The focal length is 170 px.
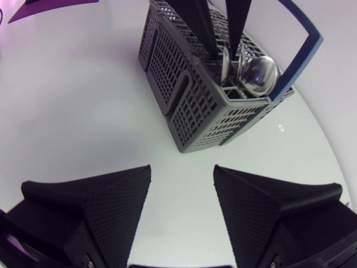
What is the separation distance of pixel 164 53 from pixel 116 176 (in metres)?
0.178

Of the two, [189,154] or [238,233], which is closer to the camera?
[238,233]

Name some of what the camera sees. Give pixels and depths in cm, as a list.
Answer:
- cutlery basket (191, 111): 18.5 cm

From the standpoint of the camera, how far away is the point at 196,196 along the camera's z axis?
20.8 cm

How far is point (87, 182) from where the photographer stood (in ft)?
0.224

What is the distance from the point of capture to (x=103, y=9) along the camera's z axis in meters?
0.366

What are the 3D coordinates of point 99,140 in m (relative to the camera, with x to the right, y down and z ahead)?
(-0.103, 0.009, 0.203)

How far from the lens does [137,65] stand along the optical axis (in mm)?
288

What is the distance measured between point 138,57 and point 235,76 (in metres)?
0.220

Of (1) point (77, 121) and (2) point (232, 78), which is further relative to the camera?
(1) point (77, 121)

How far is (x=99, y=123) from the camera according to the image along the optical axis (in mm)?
213

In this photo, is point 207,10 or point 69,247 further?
point 207,10

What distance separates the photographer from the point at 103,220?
6.0 cm

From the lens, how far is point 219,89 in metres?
0.135

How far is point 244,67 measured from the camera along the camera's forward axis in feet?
0.437

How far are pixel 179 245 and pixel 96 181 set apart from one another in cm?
15.3

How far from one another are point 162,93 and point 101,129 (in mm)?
100

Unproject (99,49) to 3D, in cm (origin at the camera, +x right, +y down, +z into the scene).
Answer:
(-15.9, -16.5, 27.9)
